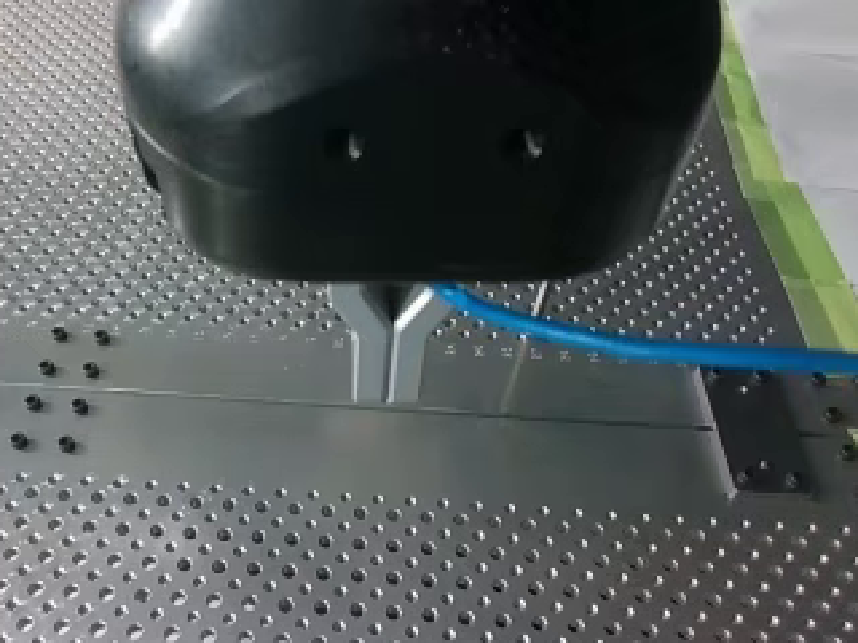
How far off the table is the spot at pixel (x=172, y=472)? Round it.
Its height is 0 cm.

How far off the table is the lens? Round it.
The camera is at 44 cm.

